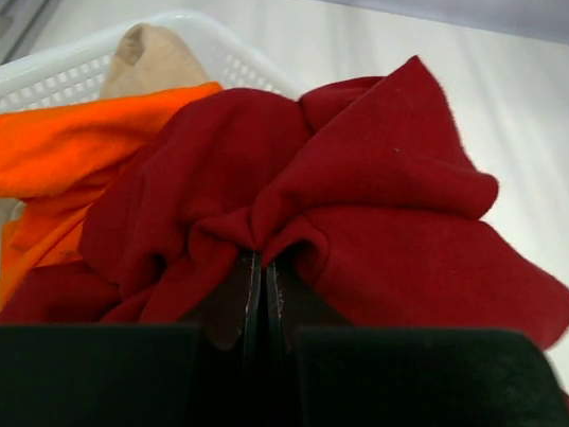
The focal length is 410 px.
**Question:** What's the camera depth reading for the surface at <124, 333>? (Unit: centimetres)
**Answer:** 3.5

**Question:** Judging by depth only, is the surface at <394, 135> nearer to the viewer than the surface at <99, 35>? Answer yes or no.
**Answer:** Yes.

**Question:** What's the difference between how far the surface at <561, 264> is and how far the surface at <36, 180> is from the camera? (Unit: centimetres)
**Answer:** 25.3

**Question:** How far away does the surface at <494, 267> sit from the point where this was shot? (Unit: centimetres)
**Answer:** 13.5

